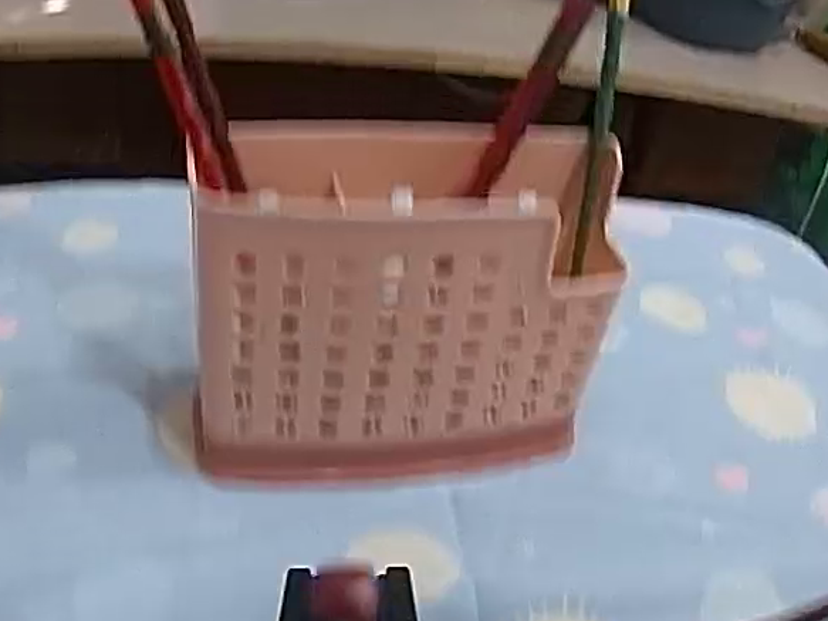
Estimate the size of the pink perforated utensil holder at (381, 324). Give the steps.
Real size ≈ 15.8 cm
Edge pixels: (406, 125), (413, 474)
Size in the image = √((413 - 406)² + (474 - 125)²) = 349 px
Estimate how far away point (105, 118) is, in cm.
84.5
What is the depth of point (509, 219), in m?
0.320
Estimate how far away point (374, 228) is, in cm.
31.3
